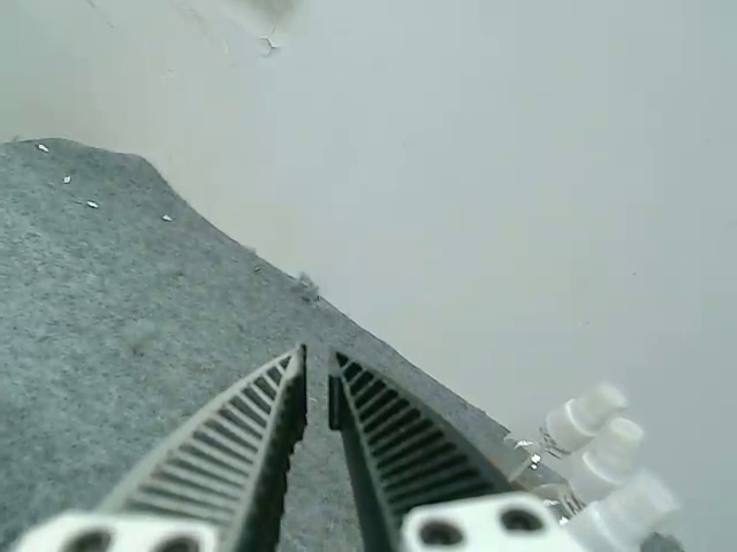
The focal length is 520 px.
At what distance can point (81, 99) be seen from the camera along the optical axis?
71.9cm

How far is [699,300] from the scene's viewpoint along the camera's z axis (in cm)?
44.3

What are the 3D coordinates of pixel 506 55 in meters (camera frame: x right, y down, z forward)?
(0.125, -0.207, 0.474)

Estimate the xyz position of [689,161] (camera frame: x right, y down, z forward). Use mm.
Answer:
(262, -100, 427)

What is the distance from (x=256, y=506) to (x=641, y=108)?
468 millimetres

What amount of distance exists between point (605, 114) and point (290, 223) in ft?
1.13

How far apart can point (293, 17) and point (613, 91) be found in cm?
33.0

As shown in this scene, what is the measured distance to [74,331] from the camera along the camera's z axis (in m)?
0.36

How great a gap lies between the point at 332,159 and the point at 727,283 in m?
0.39

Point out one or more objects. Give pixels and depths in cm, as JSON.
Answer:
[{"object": "spray tops", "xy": [587, 415], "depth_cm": 28.3}]

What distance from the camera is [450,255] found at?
535mm

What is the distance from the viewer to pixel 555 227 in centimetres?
48.4

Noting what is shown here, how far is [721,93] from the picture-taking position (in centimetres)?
41.1

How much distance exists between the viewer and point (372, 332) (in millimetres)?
585

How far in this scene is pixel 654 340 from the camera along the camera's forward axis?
0.47 metres

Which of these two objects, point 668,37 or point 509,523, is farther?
point 668,37

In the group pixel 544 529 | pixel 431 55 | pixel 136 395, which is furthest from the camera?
pixel 431 55

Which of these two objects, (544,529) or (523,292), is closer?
(544,529)
